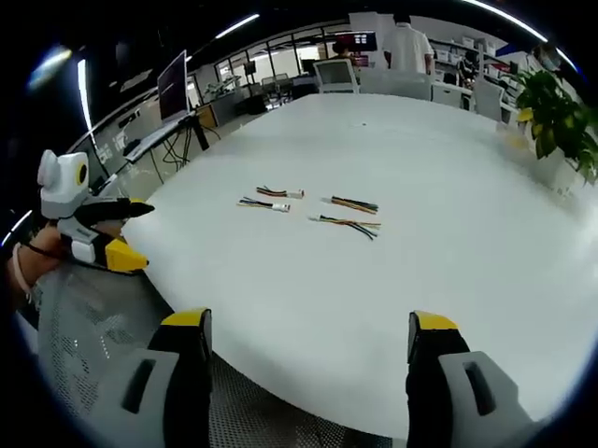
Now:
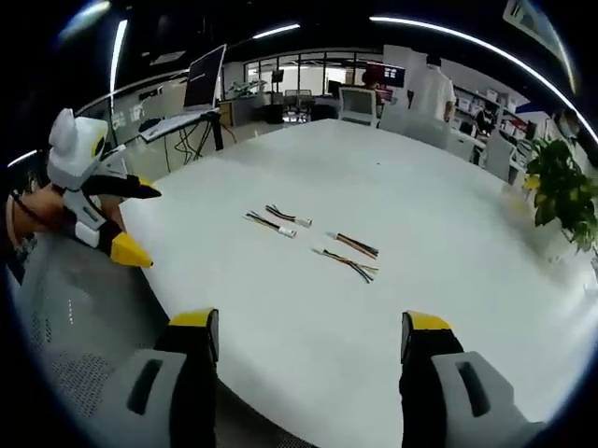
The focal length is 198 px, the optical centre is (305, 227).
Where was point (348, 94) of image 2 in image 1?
[323, 68]
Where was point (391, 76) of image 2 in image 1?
[362, 42]
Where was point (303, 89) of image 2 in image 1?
[278, 74]
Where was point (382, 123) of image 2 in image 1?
[363, 88]
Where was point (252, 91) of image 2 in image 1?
[229, 88]
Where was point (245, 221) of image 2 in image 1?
[239, 208]
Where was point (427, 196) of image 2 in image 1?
[420, 145]
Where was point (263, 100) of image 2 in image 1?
[242, 94]
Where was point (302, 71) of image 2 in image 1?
[273, 57]
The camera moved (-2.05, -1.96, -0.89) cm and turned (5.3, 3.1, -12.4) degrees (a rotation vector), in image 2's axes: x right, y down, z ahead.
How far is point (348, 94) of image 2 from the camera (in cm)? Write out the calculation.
Same point in image 1: (323, 68)
Lens distortion: too large to triangulate
Depth ≈ 193.5 cm
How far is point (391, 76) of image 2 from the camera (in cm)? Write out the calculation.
Same point in image 1: (362, 42)
Lens distortion: too large to triangulate
Depth ≈ 238.8 cm
